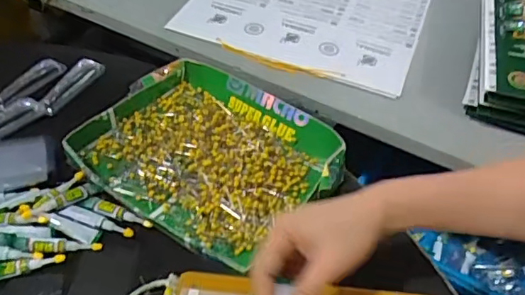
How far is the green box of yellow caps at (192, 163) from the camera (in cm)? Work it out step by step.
Edges: (63, 138), (250, 265)
Physical span: about 25.0 cm
Apparent span = sqrt((250 - 63)^2 + (265 - 138)^2) = 226 px
Focal length: about 530 px
Depth = focal length * physical span / apparent span = 530 * 25.0 / 226 = 58.6 cm
